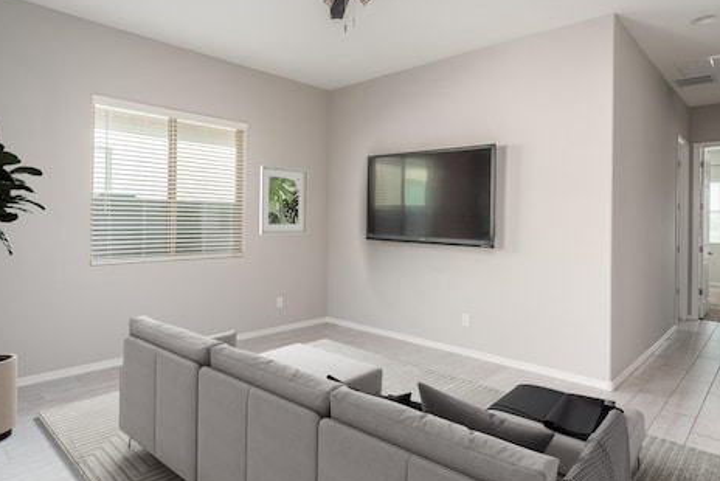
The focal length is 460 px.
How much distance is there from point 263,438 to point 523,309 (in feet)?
9.66

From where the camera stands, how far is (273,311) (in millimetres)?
5368

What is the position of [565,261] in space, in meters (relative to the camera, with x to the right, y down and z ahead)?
(1.74, 0.17, 3.81)

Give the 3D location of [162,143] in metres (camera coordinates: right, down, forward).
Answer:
(-1.90, -0.94, 4.40)

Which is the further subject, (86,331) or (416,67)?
(416,67)

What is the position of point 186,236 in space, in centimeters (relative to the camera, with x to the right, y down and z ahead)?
(-173, -5, 465)

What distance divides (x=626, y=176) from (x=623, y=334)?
1346 millimetres

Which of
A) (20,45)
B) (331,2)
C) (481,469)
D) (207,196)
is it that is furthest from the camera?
(207,196)

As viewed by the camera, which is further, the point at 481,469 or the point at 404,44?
the point at 404,44

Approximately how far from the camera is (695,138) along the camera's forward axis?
6.00 meters

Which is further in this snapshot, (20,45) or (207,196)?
(207,196)

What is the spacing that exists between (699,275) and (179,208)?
662 centimetres

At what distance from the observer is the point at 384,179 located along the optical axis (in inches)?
199

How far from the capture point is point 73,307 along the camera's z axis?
3922mm

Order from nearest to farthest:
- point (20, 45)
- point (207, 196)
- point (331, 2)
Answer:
point (331, 2), point (20, 45), point (207, 196)

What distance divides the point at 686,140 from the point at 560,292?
376 cm

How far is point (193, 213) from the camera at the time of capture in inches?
184

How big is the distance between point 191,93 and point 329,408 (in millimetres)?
3859

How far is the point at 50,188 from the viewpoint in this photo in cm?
374

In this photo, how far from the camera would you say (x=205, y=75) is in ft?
15.2

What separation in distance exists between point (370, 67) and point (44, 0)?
9.60 ft

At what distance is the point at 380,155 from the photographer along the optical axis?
509 centimetres

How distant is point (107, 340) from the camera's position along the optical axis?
413 centimetres
